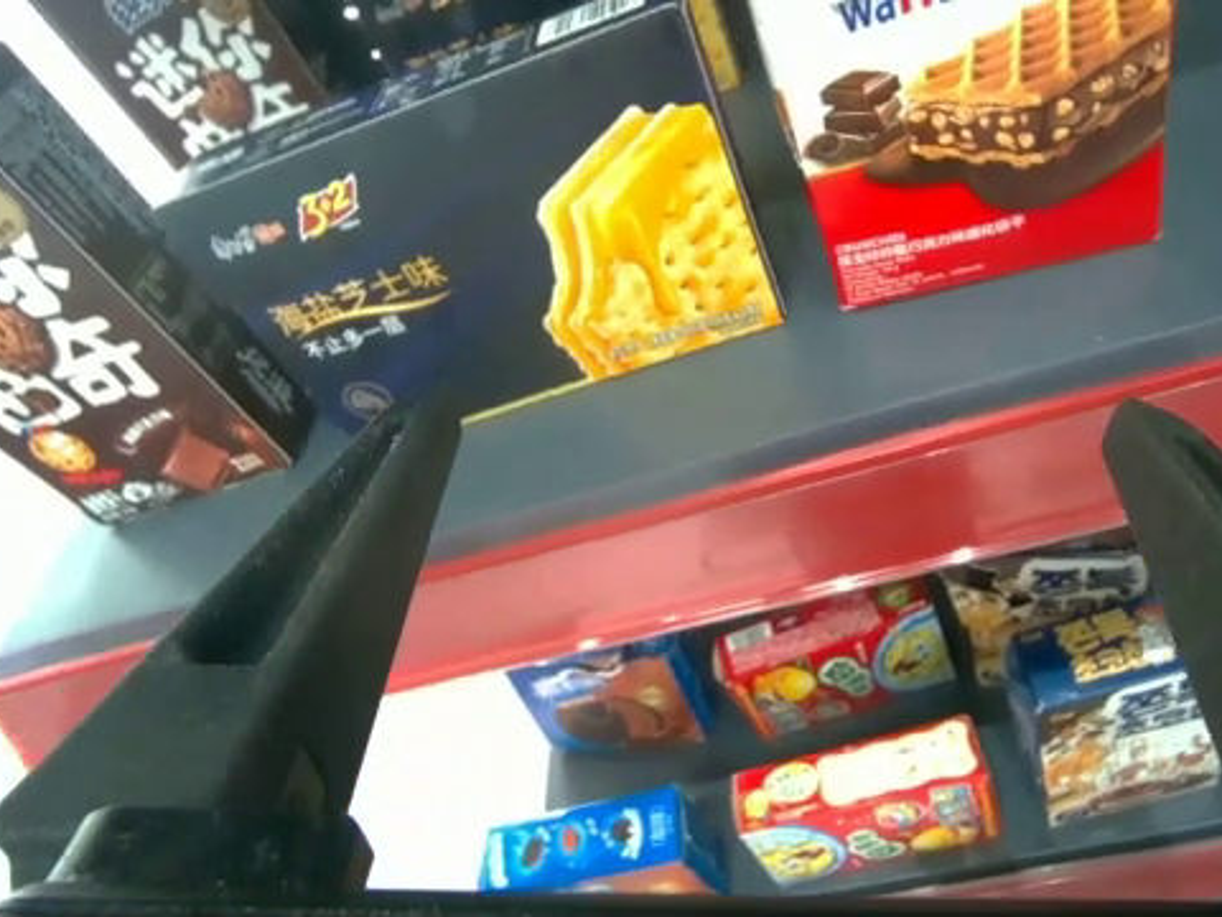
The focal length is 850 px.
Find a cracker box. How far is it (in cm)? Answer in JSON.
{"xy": [864, 803], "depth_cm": 49.4}
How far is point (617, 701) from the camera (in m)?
0.613
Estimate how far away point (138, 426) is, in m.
0.297
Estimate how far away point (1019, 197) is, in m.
0.244
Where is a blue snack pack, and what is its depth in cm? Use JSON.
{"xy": [627, 844], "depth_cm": 51.7}
